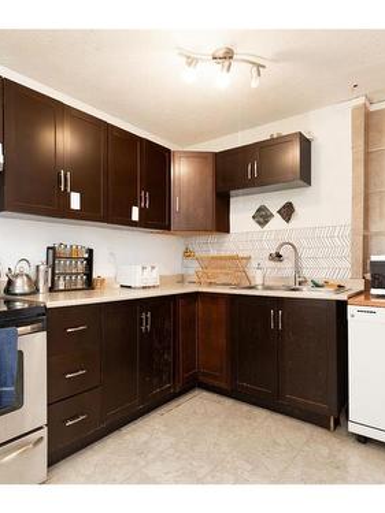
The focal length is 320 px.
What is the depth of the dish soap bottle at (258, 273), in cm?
294.2
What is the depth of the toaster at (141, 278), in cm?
274.2
